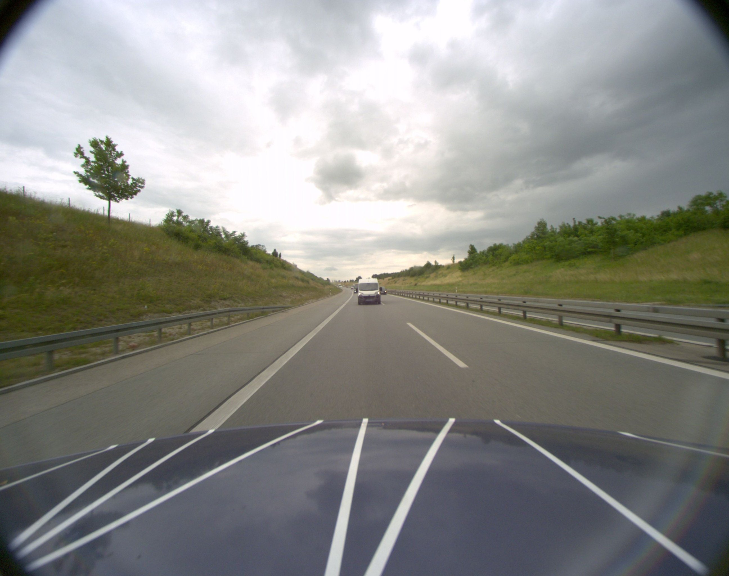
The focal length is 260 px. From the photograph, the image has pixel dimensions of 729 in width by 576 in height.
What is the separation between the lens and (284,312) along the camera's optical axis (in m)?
18.4

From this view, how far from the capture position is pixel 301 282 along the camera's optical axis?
150 feet

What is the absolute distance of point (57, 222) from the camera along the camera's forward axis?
555 inches

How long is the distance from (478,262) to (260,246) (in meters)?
58.9

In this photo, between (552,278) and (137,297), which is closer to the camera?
(137,297)

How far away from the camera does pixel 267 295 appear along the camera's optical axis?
24856 millimetres

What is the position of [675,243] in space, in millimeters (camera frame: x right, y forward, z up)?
(33041, 27326, 5085)

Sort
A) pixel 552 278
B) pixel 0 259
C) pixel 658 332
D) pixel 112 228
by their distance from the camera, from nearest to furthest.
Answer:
pixel 658 332
pixel 0 259
pixel 112 228
pixel 552 278

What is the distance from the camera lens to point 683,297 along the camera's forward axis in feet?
60.2

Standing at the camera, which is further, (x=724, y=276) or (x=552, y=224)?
(x=552, y=224)

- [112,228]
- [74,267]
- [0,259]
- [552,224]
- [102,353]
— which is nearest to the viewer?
[102,353]

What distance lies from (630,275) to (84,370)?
37593 mm

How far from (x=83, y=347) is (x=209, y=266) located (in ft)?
65.7

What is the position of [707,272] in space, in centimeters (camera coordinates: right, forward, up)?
(2607, 1954, 136)

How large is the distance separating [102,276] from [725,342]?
19.9m

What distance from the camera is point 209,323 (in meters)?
12.0

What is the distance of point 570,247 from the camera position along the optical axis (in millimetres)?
38063

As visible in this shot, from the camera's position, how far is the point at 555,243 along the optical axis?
41.2 m

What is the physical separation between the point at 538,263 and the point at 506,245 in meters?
25.2

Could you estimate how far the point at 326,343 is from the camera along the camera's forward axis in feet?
25.5

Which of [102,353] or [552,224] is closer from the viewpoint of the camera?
[102,353]

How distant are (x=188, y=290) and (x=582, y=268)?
4158 centimetres

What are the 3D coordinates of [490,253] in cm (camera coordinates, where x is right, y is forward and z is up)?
(3468, 7110, 1039)
